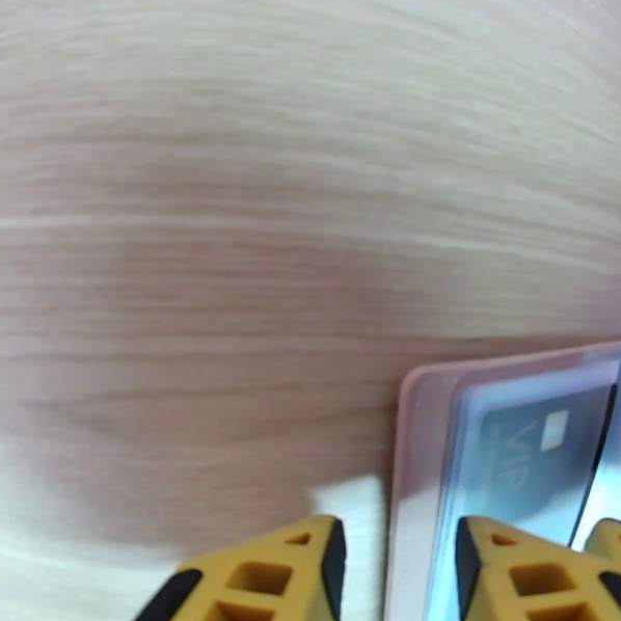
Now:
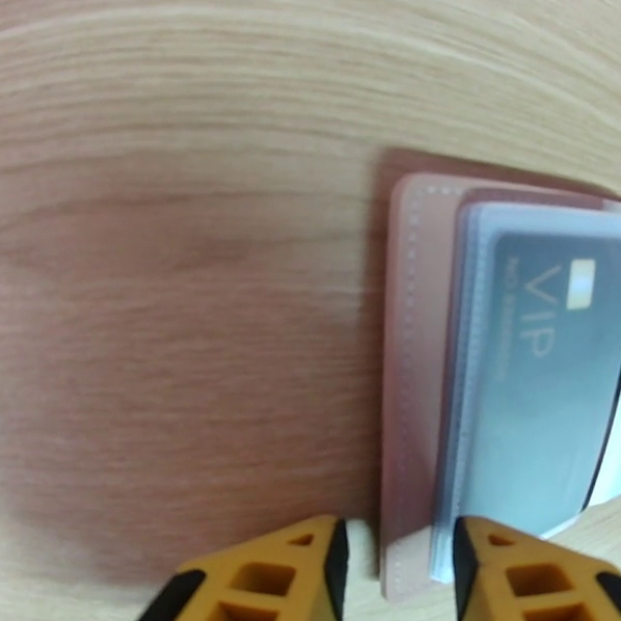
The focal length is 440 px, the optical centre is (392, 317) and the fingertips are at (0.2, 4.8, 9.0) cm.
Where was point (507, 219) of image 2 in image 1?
[492, 398]
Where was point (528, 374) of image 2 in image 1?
[504, 501]
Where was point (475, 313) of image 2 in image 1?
[461, 471]
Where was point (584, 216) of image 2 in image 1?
[560, 378]
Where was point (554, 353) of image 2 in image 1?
[527, 483]
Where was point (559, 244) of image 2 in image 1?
[536, 406]
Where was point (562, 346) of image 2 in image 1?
[535, 478]
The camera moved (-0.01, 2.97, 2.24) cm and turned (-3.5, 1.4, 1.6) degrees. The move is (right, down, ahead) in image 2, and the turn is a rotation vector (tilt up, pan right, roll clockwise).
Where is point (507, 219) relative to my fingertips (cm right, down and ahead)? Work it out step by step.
In image 1: (492, 398)
Lens distortion: small
With the camera's turn undone = (492, 398) rotated by (3.5, -1.4, -1.6) degrees = (482, 368)
Parallax in y = 368 - 219 = 149 px
Pixels from centre = 368 - 317 = 51 px
Depth = (focal length * move down - pixels from centre * move ahead) / parallax = (440 * 2.97 - 51 * 2.24) / 149 = (1306.8 - 114.24) / 149 = 1192.56 / 149 = 8.0 cm
Right of the camera = (x - centre x) * depth / focal length = (507 - 392) * 8.0 / 440 = 2.1 cm
Down from the camera = (y - centre y) * depth / focal length = (219 - 317) * 8.0 / 440 = -1.8 cm
Offset = (right, down, depth) - fingertips = (2.1, -1.8, 8.0) - (0.2, 4.8, 9.0) = (1.9, -6.6, -1.0) cm
Between the fingers? no
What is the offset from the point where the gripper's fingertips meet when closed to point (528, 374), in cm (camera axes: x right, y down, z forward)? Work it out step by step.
In image 1: (504, 501)
Lens distortion: too large to triangulate
Depth ~ 9.0 cm
Right of the camera = (x - centre x) * depth / focal length = (528 - 392) * 9.0 / 440 = 2.8 cm
Down from the camera = (y - centre y) * depth / focal length = (374 - 317) * 9.0 / 440 = 1.2 cm
Offset = (right, down, depth) - fingertips = (2.8, 1.2, 9.0) - (0.2, 4.8, 9.0) = (2.6, -3.6, 0.0) cm
Between the fingers? no
